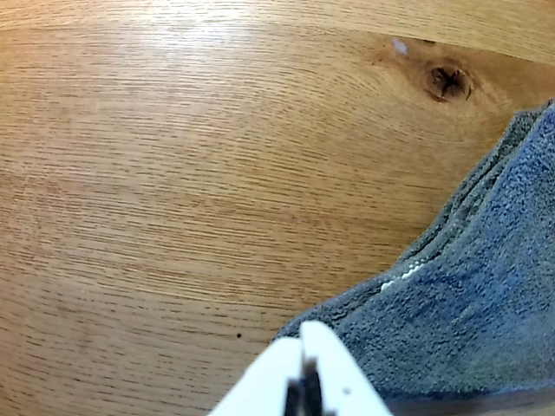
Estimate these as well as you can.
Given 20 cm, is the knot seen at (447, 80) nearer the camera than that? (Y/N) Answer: Y.
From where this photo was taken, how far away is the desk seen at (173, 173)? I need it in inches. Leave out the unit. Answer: 5.2
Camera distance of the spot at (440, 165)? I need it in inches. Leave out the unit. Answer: 5.3
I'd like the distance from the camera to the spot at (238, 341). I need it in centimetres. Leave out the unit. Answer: 11.7
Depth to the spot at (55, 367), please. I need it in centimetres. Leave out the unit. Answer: 11.0
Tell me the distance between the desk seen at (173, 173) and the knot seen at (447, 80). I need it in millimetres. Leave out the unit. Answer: 116
